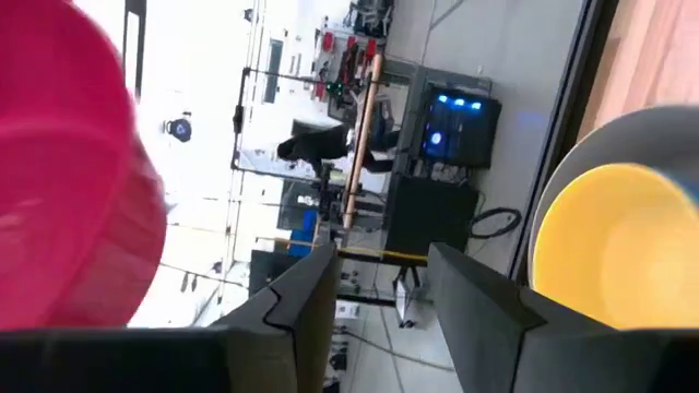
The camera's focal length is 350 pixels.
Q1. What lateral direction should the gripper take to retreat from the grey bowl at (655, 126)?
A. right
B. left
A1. B

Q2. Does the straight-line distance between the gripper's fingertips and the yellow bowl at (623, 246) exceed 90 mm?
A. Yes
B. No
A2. A

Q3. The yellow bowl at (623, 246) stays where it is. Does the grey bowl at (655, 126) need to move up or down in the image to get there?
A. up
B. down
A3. B

